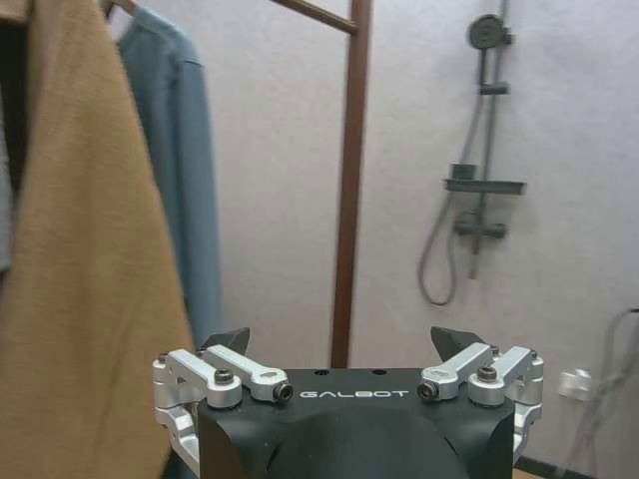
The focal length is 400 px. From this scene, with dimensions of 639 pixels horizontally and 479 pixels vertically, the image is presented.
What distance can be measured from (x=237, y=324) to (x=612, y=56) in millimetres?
1969

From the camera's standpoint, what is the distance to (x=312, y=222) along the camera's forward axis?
188.5 centimetres

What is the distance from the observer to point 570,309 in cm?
145.6

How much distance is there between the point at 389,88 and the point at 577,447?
5.246ft

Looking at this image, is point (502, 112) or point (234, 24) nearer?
point (502, 112)

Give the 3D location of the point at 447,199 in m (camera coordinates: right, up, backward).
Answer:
(0.513, 0.185, -1.602)

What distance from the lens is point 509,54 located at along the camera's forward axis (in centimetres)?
147.6

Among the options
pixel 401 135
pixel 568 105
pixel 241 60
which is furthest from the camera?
pixel 241 60

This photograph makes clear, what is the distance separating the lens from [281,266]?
1.980 m

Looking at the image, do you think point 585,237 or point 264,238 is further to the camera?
point 264,238

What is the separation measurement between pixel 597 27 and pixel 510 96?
0.332 metres

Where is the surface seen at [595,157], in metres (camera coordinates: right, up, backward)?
(0.974, 0.311, -1.387)

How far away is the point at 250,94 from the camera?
1973 millimetres

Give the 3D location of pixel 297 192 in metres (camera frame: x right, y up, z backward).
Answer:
(-0.120, 0.254, -1.907)

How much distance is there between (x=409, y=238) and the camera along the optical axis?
1689 mm

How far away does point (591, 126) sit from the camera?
138.4 centimetres

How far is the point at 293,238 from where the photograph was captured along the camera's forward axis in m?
1.936

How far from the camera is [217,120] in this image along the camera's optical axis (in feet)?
6.716

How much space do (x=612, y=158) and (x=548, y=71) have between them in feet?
1.268

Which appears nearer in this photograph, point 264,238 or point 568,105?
point 568,105

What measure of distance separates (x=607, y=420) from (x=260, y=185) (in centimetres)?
174.6

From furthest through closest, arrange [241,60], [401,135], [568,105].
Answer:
[241,60] > [401,135] > [568,105]

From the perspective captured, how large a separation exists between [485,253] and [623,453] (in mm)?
852
